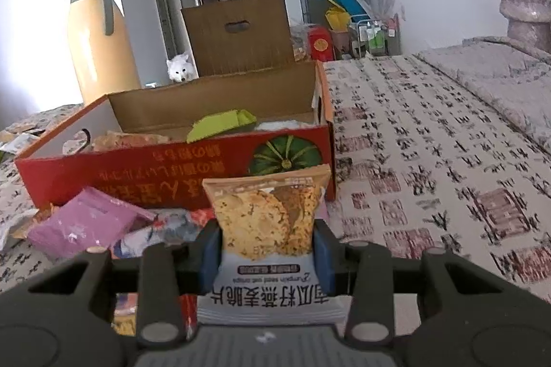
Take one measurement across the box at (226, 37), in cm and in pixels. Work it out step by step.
Real span: about 37.1 cm
Opposite edges: (190, 43), (289, 27)
Apparent span = sqrt((289 - 190)^2 + (43 - 27)^2) = 100 px
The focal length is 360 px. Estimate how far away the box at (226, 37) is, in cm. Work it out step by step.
Depth = focal length * real span / apparent span = 360 * 37.1 / 100 = 133.6 cm
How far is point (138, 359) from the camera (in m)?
0.047
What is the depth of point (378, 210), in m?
0.269
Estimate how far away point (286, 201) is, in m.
0.120
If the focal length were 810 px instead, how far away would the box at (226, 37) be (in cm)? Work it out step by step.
Depth = focal length * real span / apparent span = 810 * 37.1 / 100 = 300.5 cm
